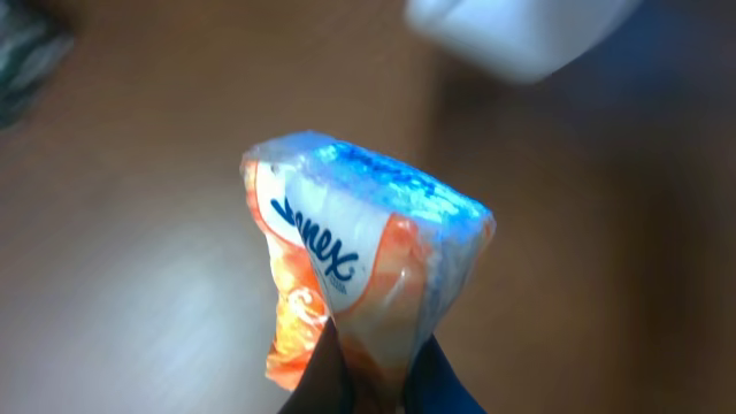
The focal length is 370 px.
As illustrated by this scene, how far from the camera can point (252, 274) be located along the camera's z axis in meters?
0.232

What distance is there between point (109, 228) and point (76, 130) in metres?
0.060

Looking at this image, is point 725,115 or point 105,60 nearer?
point 105,60

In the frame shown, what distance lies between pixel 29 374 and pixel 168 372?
0.083 meters

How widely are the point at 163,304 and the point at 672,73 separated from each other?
353 millimetres

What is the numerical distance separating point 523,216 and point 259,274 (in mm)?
172

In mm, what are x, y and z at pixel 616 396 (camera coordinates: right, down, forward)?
(175, 132, 256)

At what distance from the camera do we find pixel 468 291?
0.241 metres

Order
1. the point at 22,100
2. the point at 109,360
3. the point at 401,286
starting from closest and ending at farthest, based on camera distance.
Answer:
the point at 401,286 < the point at 22,100 < the point at 109,360

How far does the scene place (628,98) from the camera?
0.236 m

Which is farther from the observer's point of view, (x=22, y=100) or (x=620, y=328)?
(x=620, y=328)

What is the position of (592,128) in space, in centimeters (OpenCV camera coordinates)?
(14.6, -4.9, 23.6)

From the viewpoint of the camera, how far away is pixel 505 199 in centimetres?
23.7

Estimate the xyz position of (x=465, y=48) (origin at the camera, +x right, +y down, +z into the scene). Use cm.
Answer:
(6.1, -9.5, 22.7)

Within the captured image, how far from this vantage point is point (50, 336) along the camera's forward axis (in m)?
0.227

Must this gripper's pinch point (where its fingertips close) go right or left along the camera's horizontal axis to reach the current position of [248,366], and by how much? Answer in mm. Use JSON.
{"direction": "left", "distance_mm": 74}

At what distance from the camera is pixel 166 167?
8.76 inches

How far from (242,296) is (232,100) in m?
0.120

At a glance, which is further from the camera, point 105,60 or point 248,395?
point 248,395

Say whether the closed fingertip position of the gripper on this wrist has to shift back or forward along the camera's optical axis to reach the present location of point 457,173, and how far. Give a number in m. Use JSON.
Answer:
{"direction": "forward", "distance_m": 0.139}

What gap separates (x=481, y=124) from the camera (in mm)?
232

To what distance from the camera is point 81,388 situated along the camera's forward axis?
9.13 inches

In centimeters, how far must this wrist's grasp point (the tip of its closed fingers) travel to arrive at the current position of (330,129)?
15.6

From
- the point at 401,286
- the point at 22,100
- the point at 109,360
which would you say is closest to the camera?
the point at 401,286

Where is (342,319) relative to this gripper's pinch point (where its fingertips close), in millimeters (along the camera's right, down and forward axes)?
(-4, -14, -26)

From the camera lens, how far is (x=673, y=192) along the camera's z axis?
9.60 inches

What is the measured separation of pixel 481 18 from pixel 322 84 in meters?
0.104
